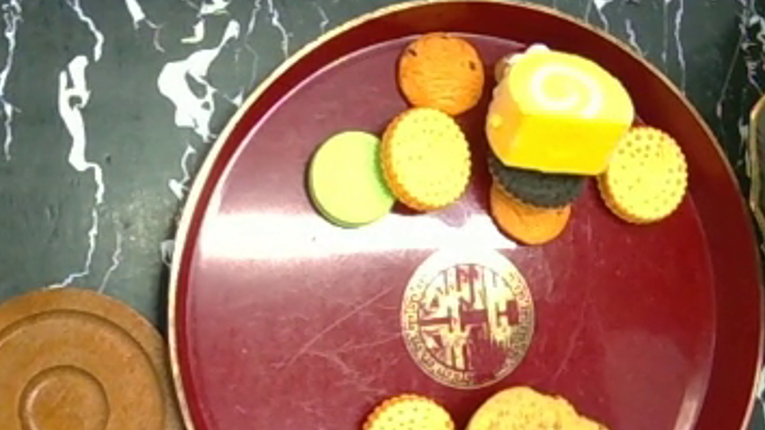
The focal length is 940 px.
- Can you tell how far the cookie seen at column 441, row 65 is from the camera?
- About 44.9 cm from the camera.
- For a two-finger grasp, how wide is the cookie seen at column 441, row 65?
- It's about 4.2 cm across.
